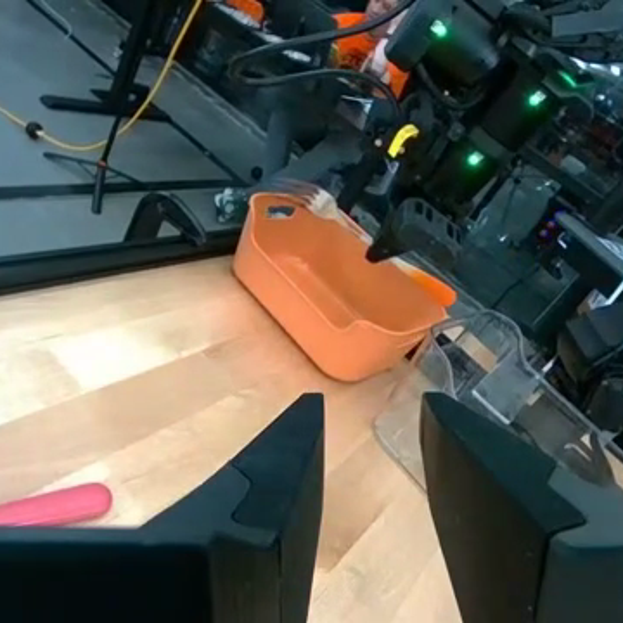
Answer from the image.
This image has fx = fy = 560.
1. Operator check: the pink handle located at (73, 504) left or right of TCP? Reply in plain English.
Relative to the end effector, the pink handle located at (73, 504) falls on the left.
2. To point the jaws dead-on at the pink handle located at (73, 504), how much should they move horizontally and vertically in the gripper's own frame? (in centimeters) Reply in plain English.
The alignment correction needed for the pink handle located at (73, 504) in the end effector's frame is 14.2 cm to the left and 14.1 cm down.
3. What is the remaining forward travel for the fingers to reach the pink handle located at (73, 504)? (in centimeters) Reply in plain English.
The gripper's remaining advance to be level with the pink handle located at (73, 504) is 14.9 cm.
